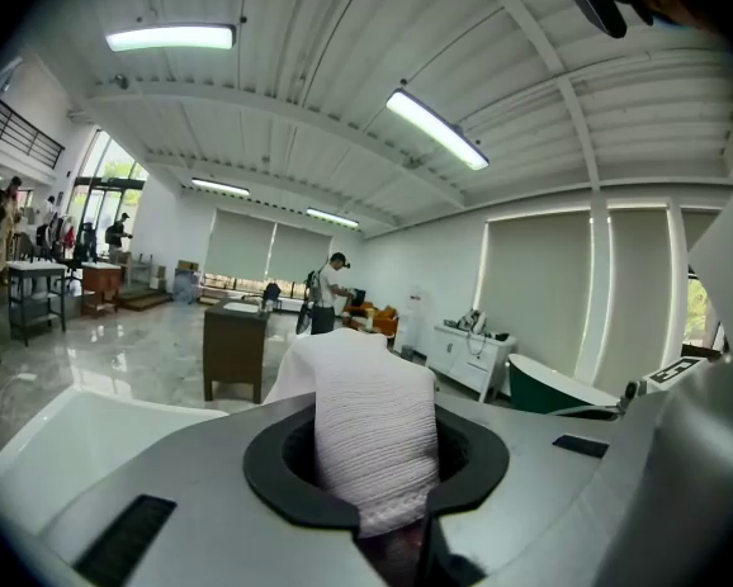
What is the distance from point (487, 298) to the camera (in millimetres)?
2650

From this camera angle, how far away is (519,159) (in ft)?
5.288

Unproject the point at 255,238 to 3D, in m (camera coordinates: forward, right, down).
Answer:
(4.168, -2.659, -1.309)

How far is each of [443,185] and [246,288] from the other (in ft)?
15.010

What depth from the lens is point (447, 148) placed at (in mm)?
1870

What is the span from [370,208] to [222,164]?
3123 millimetres

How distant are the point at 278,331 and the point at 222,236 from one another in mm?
2674

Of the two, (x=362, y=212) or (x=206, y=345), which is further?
(x=362, y=212)

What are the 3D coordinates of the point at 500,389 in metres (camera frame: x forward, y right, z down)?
(2.092, 1.774, 1.286)

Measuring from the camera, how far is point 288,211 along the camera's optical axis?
172.55 inches

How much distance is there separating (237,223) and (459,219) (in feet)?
15.737

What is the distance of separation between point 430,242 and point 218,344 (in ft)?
12.251

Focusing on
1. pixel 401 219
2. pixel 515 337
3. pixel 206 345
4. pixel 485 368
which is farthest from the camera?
pixel 401 219

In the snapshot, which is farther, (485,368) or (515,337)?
(515,337)

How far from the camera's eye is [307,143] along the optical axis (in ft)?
7.153

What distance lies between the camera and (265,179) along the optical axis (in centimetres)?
305.1

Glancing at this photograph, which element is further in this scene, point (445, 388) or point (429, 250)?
point (429, 250)

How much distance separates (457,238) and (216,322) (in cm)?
356.6

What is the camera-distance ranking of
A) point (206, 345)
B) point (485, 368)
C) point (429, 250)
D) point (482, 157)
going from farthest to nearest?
point (429, 250), point (485, 368), point (482, 157), point (206, 345)

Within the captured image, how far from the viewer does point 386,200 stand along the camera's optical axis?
3.627 m

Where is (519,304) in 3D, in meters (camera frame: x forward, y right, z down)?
(2.224, 2.091, 0.156)

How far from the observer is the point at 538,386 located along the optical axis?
1196mm

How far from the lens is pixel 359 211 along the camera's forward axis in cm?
398.1
